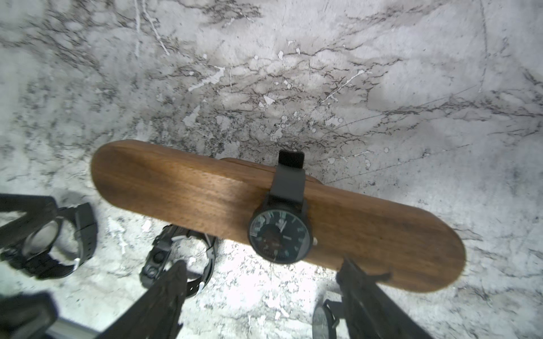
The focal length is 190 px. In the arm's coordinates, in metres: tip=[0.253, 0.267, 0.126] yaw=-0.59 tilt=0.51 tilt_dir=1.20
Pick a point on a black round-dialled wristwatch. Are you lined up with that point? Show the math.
Black round-dialled wristwatch: at (280, 228)
Where the gripper would land: (270, 251)
Gap right in the picture ~ 0.006 m
Gap up in the picture ~ 0.015 m
Picture right, in the arm's axes = (cos(yaw), sin(yaw)) = (cos(-0.59), sin(-0.59)) = (0.831, -0.556)
Picture up, in the arm's axes = (-sin(yaw), cos(yaw)) = (0.556, 0.831)
Move = gap right * picture right + gap up * picture up = 0.006 * (0.831, -0.556) + 0.015 * (0.556, 0.831) = (0.013, 0.009) m
Goal = tip + move = (0.253, 0.267) + (0.013, 0.009) = (0.266, 0.276) m
Length of the move = sqrt(0.013**2 + 0.009**2) = 0.016 m
Lined up (within 0.02 m)? 0.016 < 0.02, so yes
